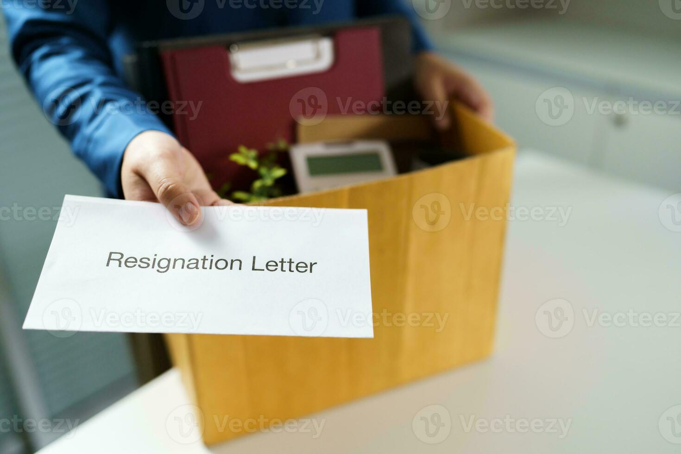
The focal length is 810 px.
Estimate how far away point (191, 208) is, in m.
0.61
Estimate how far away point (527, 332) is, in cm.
86.0
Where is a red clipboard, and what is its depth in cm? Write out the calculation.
Pixel: (265, 96)
Opposite edges: (173, 120), (381, 57)
Size in the image = √((381 − 173)² + (120 − 57)²) = 217 px
Physical size ≈ 21.8 cm
Depth = focal length × physical size ÷ size in the image = 810 × 21.8 ÷ 217 = 81.4 cm
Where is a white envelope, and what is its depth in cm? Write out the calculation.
Pixel: (206, 271)
Opposite edges: (43, 269), (367, 271)
Size in the image = √((367 − 43)² + (271 − 269)²) = 324 px
Physical size ≈ 24.2 cm
Depth = focal length × physical size ÷ size in the image = 810 × 24.2 ÷ 324 = 60.5 cm
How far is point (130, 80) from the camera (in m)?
0.79
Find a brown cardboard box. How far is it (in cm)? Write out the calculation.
Pixel: (395, 286)
Opposite edges: (205, 441), (513, 152)
Size in the image = √((513 − 205)² + (441 − 152)²) = 422 px
Physical size ≈ 39.1 cm
Depth = focal length × physical size ÷ size in the image = 810 × 39.1 ÷ 422 = 75.0 cm
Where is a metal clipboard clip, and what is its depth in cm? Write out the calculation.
Pixel: (280, 58)
Opposite edges: (231, 63), (333, 51)
Size in the image = √((333 − 231)² + (63 − 51)²) = 103 px
Physical size ≈ 10.4 cm
Depth = focal length × physical size ÷ size in the image = 810 × 10.4 ÷ 103 = 81.8 cm
